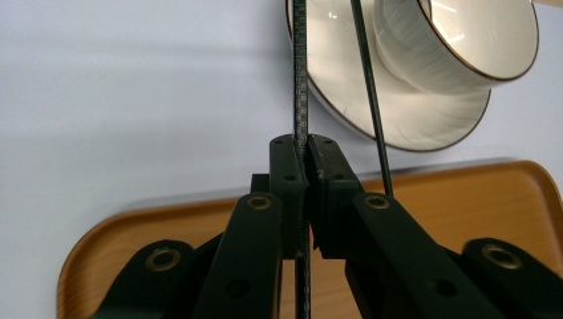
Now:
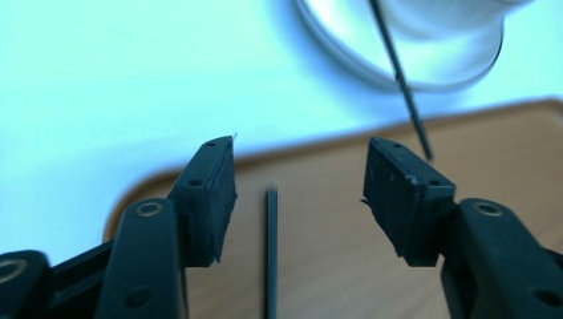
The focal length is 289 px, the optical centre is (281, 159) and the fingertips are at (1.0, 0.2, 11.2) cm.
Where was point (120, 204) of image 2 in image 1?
[77, 250]
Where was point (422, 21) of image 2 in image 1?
[407, 74]
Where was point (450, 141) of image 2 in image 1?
[418, 196]
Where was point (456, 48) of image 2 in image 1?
[442, 105]
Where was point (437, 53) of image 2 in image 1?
[422, 106]
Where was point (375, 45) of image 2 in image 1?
[360, 91]
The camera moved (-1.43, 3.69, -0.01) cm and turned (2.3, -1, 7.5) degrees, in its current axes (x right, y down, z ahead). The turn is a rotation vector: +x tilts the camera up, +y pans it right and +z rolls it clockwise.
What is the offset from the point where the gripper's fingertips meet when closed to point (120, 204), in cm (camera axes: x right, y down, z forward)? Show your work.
Match in image 1: (77, 250)
Lens distortion: small
Corrected for the turn = (77, 250) rotated by (-2.3, 1, -7.5) degrees = (96, 288)
Shift in y = 288 - 204 = 84 px
Pixels from centre = 288 - 159 = 129 px
Depth = (focal length * move down - pixels from centre * move ahead) / shift = (289 * 3.69 - 129 * (-0.01)) / 84 = (1066.41 - (-1.29)) / 84 = 1067.7 / 84 = 12.7 cm
Right of the camera = (x - centre x) * depth / focal length = (120 - 281) * 12.7 / 289 = -7.1 cm
Down from the camera = (y - centre y) * depth / focal length = (204 - 159) * 12.7 / 289 = 2.0 cm
From the fingertips = (right, down, depth) - fingertips = (-7.1, 2.0, 12.7) - (1.0, 0.2, 11.2) = (-8.1, 1.8, 1.5) cm
Between the fingers? no
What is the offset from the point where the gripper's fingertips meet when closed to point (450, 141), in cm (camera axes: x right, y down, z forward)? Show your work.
Match in image 1: (418, 196)
Lens distortion: small
Corrected for the turn = (418, 196) rotated by (-2.3, 1, -7.5) degrees = (429, 189)
Shift in y = 189 - 141 = 48 px
Pixels from centre = 189 - 159 = 30 px
Depth = (focal length * move down - pixels from centre * move ahead) / shift = (289 * 3.69 - 30 * (-0.01)) / 48 = (1066.41 - (-0.3)) / 48 = 1066.71 / 48 = 22.2 cm
Right of the camera ≈ 13.1 cm
Down from the camera ≈ -1.4 cm
From the fingertips = (right, down, depth) - fingertips = (13.1, -1.4, 22.2) - (1.0, 0.2, 11.2) = (12.1, -1.6, 11.0) cm
Between the fingers? no
